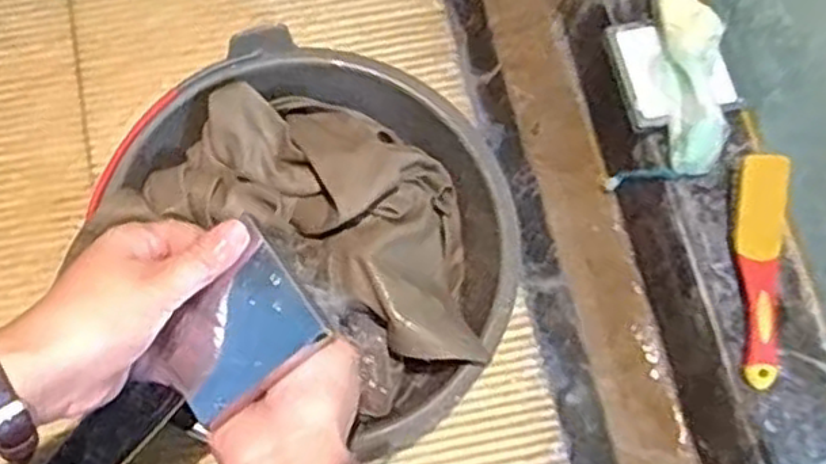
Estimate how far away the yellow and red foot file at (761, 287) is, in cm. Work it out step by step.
Edges: (763, 152), (755, 391)
True size ≈ 17.3 cm
Apparent size = √((763 − 755)² + (391 − 152)²) = 239 px
Focal length ≈ 860 px
Depth = focal length × true size / apparent size = 860 × 17.3 / 239 = 62.3 cm
